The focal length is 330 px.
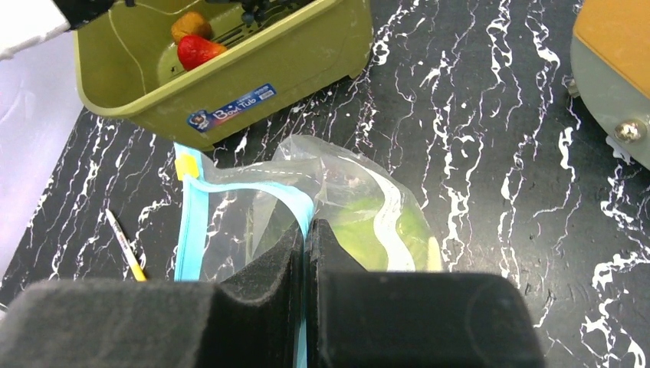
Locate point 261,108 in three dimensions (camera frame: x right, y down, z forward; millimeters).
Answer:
(-88, -109, 459)

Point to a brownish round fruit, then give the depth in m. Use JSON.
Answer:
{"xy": [190, 24], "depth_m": 0.535}

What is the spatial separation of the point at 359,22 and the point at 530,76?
0.228m

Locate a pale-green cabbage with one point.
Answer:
(360, 222)

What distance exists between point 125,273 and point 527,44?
656 millimetres

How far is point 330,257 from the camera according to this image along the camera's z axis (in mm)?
99

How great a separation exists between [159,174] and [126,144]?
102mm

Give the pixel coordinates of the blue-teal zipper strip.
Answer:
[190, 222]

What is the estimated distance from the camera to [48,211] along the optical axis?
585 mm

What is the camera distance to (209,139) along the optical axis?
1.570ft

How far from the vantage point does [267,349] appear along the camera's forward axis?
61 mm

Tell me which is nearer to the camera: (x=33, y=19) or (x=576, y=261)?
(x=33, y=19)

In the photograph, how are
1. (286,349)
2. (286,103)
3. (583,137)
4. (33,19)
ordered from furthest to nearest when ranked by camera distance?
(286,103) > (583,137) > (33,19) > (286,349)

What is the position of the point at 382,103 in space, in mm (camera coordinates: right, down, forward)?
(79, -118, 465)

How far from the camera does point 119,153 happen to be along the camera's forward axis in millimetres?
577

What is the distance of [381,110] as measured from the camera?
0.462 metres

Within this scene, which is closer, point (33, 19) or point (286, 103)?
point (33, 19)

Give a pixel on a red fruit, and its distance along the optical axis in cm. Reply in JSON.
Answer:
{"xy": [198, 51], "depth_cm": 50.1}

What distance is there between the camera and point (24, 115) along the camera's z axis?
0.586 m

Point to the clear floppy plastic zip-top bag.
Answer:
[245, 207]

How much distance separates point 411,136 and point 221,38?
372mm

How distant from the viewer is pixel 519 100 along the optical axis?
16.26 inches
